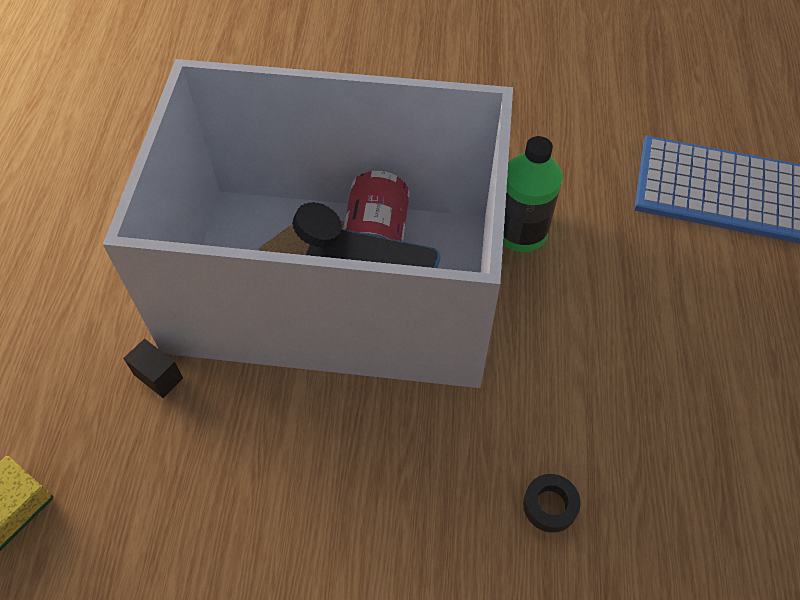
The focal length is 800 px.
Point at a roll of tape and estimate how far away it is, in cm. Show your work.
Pixel: (556, 487)
Edge pixels: (531, 482), (571, 523)
Span in the image = sqrt((571 - 531)^2 + (523 - 482)^2) = 57 px
Physical span ≈ 5.7 cm
Distance from the camera = focal length * physical span / span in the image = 800 * 5.7 / 57 = 80.0 cm
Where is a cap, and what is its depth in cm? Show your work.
Pixel: (317, 224)
Edge pixels: (295, 213), (338, 235)
Span in the image = sqrt((338 - 295)^2 + (235 - 213)^2) = 48 px
Physical span ≈ 5.4 cm
Distance from the camera = focal length * physical span / span in the image = 800 * 5.4 / 48 = 90.0 cm
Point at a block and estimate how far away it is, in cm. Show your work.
Pixel: (153, 368)
Edge pixels: (131, 350), (175, 384)
Span in the image = sqrt((175 - 131)^2 + (384 - 350)^2) = 56 px
Physical span ≈ 6.3 cm
Distance from the camera = focal length * physical span / span in the image = 800 * 6.3 / 56 = 90.0 cm
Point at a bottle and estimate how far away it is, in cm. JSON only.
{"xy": [531, 196], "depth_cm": 93.5}
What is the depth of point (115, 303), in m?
0.988
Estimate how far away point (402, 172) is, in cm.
100.2
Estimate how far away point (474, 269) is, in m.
1.011
